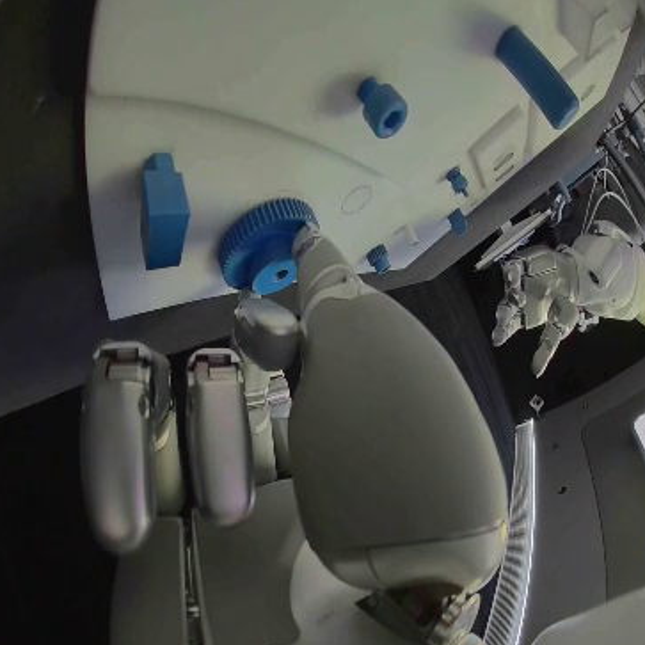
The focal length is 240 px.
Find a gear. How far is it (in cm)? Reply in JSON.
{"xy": [263, 242], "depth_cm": 11.9}
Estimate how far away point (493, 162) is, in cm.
15.8
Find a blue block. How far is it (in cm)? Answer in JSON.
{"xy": [164, 207], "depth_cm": 5.7}
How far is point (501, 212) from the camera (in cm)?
38.8
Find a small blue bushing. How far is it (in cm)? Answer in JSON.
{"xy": [381, 105], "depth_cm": 6.0}
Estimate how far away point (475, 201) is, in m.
0.252
